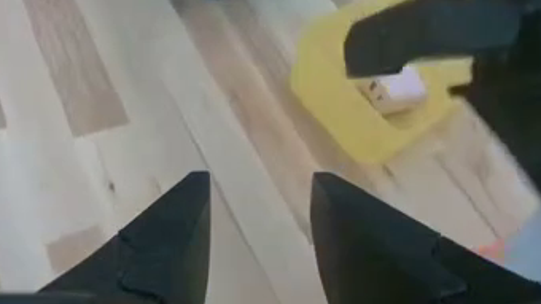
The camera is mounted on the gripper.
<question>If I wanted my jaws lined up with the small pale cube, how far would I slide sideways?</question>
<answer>About 14.9 cm right.</answer>
